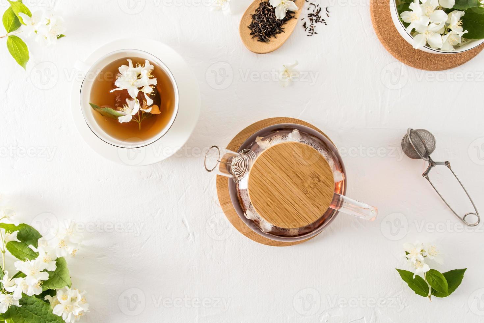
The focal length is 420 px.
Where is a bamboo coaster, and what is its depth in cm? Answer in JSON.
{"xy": [224, 181], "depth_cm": 52.6}
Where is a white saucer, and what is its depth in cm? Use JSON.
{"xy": [180, 119], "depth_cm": 50.7}
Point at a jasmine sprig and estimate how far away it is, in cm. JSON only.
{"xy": [429, 274], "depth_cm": 54.1}
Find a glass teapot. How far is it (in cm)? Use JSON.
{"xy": [287, 181], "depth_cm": 43.2}
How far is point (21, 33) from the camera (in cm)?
55.9
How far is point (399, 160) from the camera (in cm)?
55.9
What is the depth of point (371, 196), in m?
0.56
